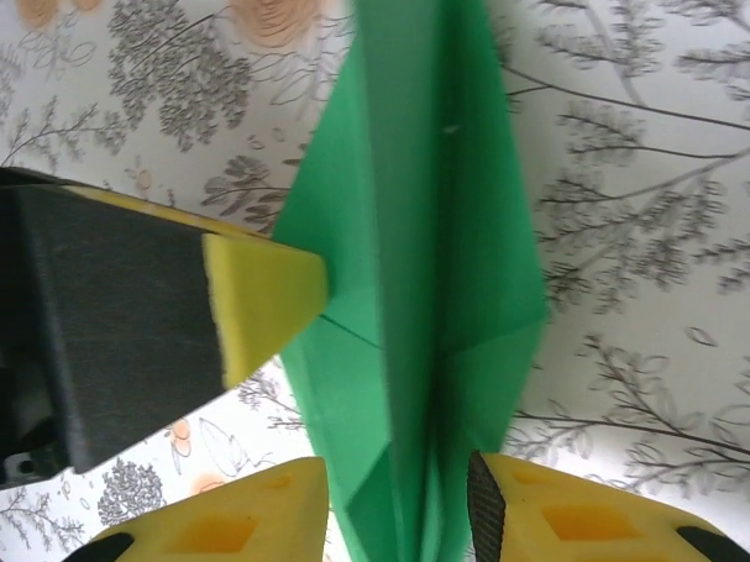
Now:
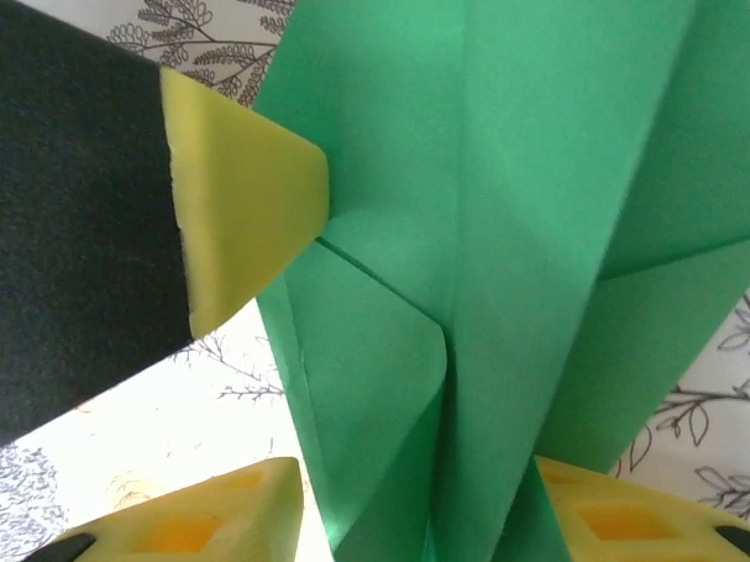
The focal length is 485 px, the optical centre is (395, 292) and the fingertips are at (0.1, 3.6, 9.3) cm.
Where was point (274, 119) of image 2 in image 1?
[285, 242]
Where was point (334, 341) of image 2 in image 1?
[338, 388]
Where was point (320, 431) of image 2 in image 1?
[332, 453]
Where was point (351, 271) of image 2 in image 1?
[345, 335]
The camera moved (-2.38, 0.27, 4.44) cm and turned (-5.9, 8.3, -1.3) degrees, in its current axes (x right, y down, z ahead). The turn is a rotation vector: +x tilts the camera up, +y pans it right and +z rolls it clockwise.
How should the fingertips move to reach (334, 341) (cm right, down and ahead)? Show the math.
Same point in image 1: (338, 388)
Lens distortion: small
With the camera's turn undone = (338, 388) rotated by (5.9, -8.3, 1.3) degrees = (265, 337)
Disparity in x = 265 − 334 = -69 px
Pixels from centre = 265 − 395 = -130 px
Depth = (focal length × move right − pixels from centre × move ahead) / disparity = (485 × (-2.38) − (-130) × 4.44) / (-69) = (-1154.3 − (-577.2)) / (-69) = -577.1 / (-69) = 8.4 cm
Right of the camera = (x − centre x) × depth / focal length = (334 − 395) × 8.4 / 485 = -1.1 cm
Down from the camera = (y − centre y) × depth / focal length = (341 − 292) × 8.4 / 485 = 0.8 cm
Offset = (right, down, depth) − fingertips = (-1.1, 0.8, 8.4) − (0.1, 3.6, 9.3) = (-1.2, -2.8, -0.9) cm
Between the fingers? no
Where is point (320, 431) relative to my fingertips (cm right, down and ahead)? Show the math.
Same point in image 1: (332, 453)
Lens distortion: small
With the camera's turn undone = (332, 453) rotated by (5.9, -8.3, 1.3) degrees = (258, 401)
Disparity in x = 258 − 320 = -62 px
Pixels from centre = 258 − 395 = -137 px
Depth = (focal length × move right − pixels from centre × move ahead) / disparity = (485 × (-2.38) − (-137) × 4.44) / (-62) = (-1154.3 − (-608.28)) / (-62) = -546.02 / (-62) = 8.8 cm
Right of the camera = (x − centre x) × depth / focal length = (320 − 395) × 8.8 / 485 = -1.4 cm
Down from the camera = (y − centre y) × depth / focal length = (431 − 292) × 8.8 / 485 = 2.5 cm
Offset = (right, down, depth) − fingertips = (-1.4, 2.5, 8.8) − (0.1, 3.6, 9.3) = (-1.5, -1.1, -0.5) cm
Between the fingers? maybe
